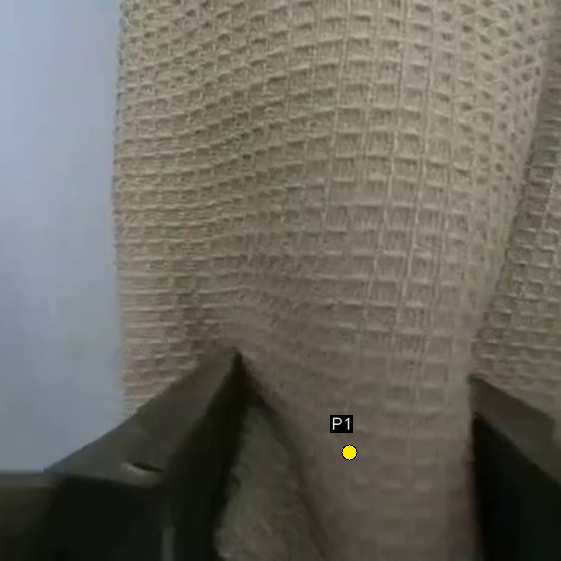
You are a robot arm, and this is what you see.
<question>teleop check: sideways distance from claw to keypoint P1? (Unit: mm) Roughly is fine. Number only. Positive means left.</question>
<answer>-1</answer>
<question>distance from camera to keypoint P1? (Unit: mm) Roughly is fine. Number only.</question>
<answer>80</answer>
